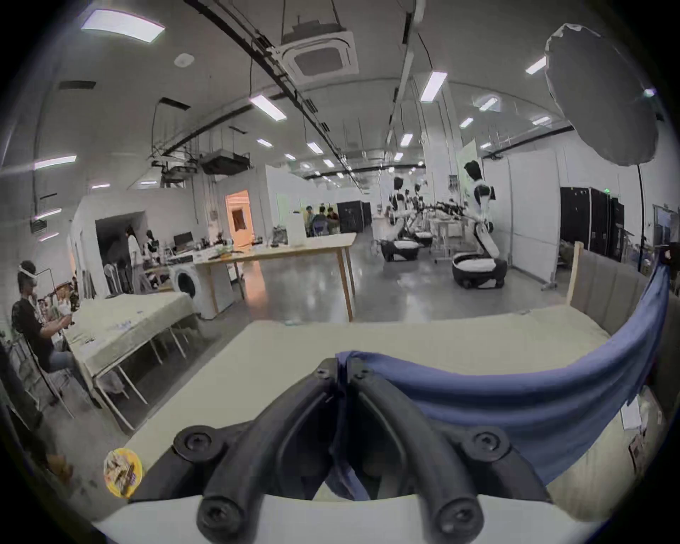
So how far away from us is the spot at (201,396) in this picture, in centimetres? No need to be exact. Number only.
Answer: 56
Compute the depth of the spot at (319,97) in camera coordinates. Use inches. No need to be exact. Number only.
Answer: 198
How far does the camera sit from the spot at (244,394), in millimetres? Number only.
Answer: 599
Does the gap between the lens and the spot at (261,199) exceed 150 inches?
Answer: yes
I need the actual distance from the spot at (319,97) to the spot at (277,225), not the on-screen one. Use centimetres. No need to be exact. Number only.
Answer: 480
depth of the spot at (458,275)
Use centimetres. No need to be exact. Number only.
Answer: 226
